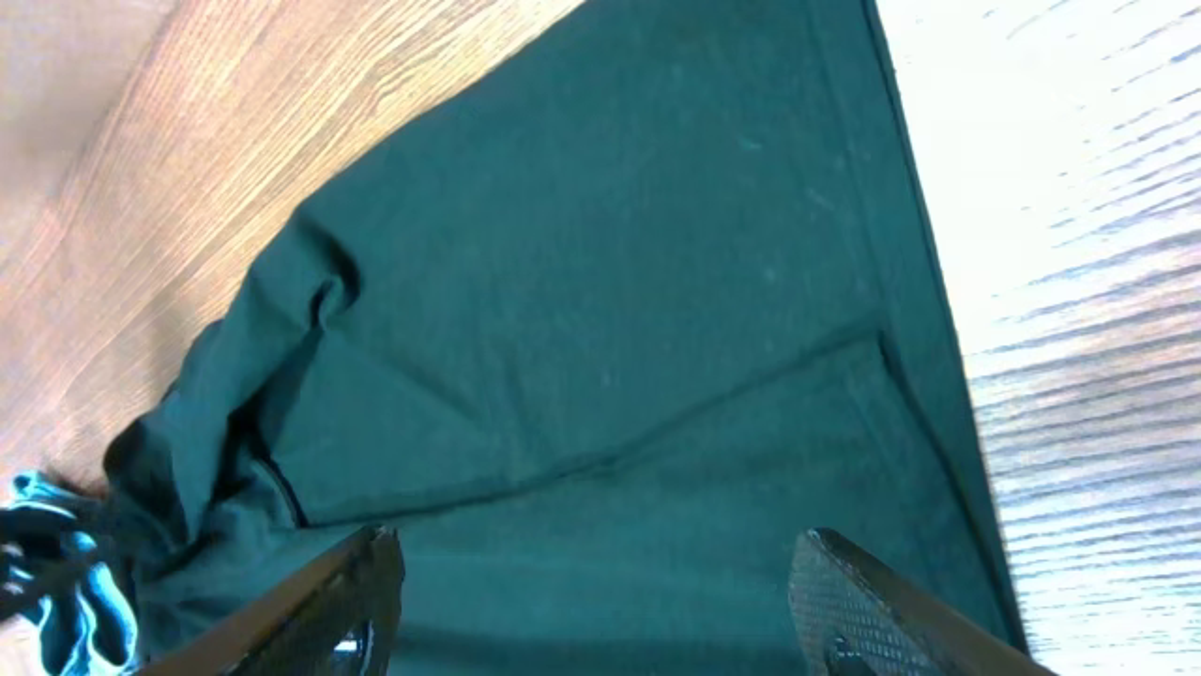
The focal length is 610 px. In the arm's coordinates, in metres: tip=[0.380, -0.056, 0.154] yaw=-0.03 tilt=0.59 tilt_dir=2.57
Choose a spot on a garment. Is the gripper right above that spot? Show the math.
Garment: at (577, 355)
Where the gripper would land: (807, 376)
Offset right in the picture ≈ -0.104 m
Offset up in the picture ≈ -0.002 m
Picture right, in the arm's axes = (cos(yaw), sin(yaw)) = (cos(-0.03), sin(-0.03)) = (1.000, -0.030)
Picture up, in the arm's axes = (-sin(yaw), cos(yaw)) = (0.030, 1.000)
Move = offset right × picture right + offset up × picture up = -0.104 × (1.000, -0.030) + (-0.002) × (0.030, 1.000) = (-0.104, 0.001) m
Goal = tip + move = (0.380, -0.056) + (-0.104, 0.001) = (0.276, -0.055) m
Distance to move = √((-0.104)² + 0.001²) = 0.104 m
Lined up (within 0.02 m)? 0.104 ≥ 0.02, so no
